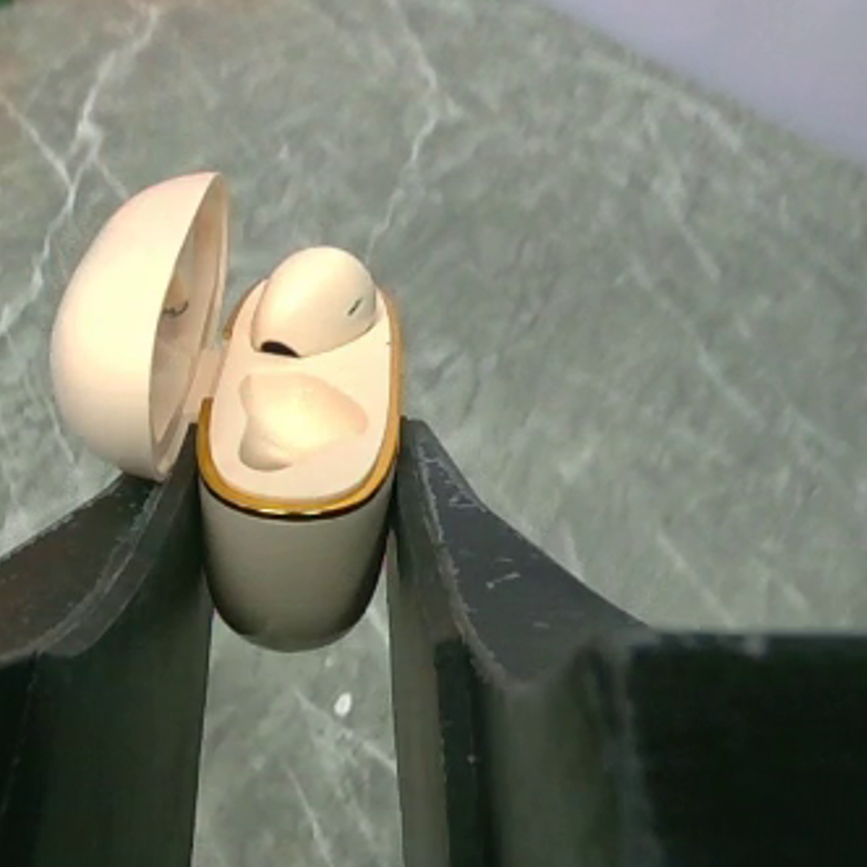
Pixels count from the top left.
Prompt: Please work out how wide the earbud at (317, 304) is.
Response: 0.6in.

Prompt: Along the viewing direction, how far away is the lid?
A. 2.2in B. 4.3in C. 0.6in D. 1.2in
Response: B

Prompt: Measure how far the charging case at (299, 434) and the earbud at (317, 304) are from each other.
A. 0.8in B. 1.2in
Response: A

